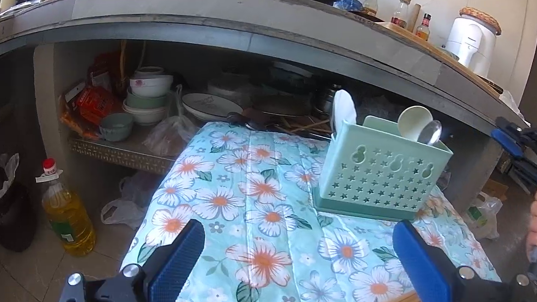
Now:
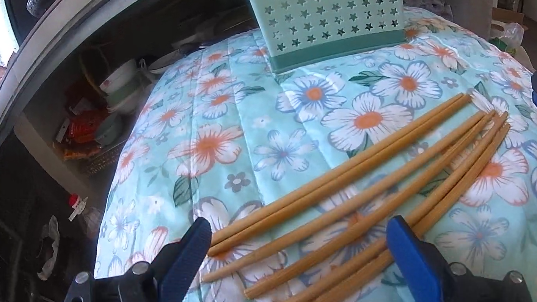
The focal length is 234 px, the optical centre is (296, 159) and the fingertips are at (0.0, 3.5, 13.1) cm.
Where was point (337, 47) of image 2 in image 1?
[367, 210]
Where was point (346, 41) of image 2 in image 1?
[376, 208]
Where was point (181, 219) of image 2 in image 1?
out of view
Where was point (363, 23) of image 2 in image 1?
[395, 201]
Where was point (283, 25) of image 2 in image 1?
[344, 181]
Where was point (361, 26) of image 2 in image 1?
[392, 202]
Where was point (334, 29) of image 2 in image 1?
[374, 198]
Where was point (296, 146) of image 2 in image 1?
[330, 290]
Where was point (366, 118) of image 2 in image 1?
[378, 287]
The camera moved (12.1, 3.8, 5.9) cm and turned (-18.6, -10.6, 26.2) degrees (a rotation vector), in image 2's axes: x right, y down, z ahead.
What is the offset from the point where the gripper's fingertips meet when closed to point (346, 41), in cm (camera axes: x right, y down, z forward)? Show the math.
Same point in image 1: (376, 208)
Lens distortion: noticeable, but triangulation still works here
Without the rotation = (376, 208) rotated by (18.6, 10.6, -26.2) degrees = (426, 79)
Parallax in x = 426 - 346 = 80 px
Pixels from centre = 426 - 296 = 130 px
Depth = (focal length * move right - pixels from centre * move ahead) / parallax = (234 * 12.1 - 130 * 5.9) / 80 = (2831.4 - 767) / 80 = 2064.4 / 80 = 25.8 cm
Right of the camera ~ 6.3 cm
Down from the camera ~ -14.7 cm
Offset = (right, down, depth) - fingertips = (6.3, -14.7, 25.8) - (0.0, 3.5, 13.1) = (6.3, -18.2, 12.7) cm
Between the fingers? no
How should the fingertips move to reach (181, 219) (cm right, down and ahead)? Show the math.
Same point in image 1: out of view, so can't triangulate
Depth by eye ~ 14.3 cm
Right of the camera ~ -7.9 cm
Down from the camera ~ 4.1 cm
Offset = (right, down, depth) - fingertips = (-7.9, 4.1, 14.3) - (0.0, 3.5, 13.1) = (-7.9, 0.6, 1.2) cm
Between the fingers? no
